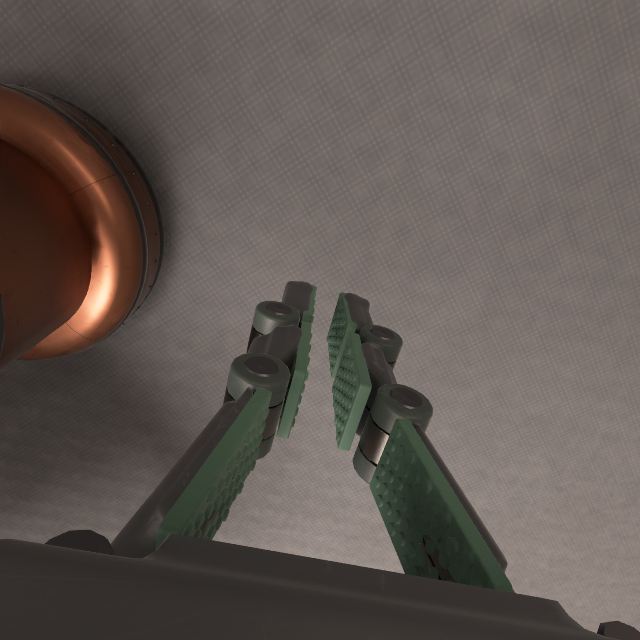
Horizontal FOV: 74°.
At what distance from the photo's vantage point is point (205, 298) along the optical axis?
1000mm

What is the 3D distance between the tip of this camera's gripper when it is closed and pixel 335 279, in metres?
0.818

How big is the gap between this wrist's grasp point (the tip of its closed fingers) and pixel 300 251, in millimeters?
802

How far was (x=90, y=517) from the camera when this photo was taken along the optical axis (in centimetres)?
128.8

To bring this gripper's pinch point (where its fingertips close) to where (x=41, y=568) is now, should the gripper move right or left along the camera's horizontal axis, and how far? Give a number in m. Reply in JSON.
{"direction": "left", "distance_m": 0.026}

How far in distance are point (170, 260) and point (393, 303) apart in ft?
1.730

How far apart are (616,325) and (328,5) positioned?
37.71 inches

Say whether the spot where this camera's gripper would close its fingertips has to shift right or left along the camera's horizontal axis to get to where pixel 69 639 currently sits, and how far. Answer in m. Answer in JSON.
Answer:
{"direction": "left", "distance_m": 0.021}

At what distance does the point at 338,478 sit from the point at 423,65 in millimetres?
1048

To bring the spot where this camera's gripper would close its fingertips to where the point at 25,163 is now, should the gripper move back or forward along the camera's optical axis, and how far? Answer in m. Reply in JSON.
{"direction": "forward", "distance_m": 0.491}

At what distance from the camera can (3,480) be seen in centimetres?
122.7

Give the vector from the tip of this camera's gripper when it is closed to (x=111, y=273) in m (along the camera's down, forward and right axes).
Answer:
(-0.090, 0.600, -0.382)

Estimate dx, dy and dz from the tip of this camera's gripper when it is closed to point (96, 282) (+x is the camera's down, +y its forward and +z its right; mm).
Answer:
(-74, 603, -411)

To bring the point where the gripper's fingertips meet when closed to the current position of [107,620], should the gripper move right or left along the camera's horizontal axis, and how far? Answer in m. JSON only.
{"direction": "left", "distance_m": 0.019}

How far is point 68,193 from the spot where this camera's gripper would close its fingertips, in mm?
719

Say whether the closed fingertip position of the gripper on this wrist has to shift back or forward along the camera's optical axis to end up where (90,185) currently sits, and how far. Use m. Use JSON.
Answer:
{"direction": "forward", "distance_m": 0.540}

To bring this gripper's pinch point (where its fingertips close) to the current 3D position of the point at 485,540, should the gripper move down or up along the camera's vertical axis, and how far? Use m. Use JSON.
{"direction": "down", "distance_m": 0.036}

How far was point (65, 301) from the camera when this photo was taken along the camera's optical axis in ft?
2.306

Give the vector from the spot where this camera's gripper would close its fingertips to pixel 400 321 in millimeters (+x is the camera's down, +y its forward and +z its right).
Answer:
(-1, 855, 195)

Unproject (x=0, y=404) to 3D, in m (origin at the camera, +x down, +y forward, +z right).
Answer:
(0.224, 1.120, -0.849)
